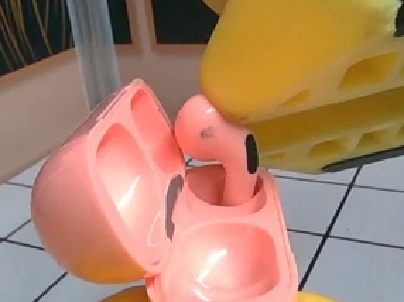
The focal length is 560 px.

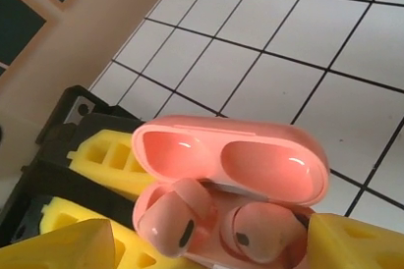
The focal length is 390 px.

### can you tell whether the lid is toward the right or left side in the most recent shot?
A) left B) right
B

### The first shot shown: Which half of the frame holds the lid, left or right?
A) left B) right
A

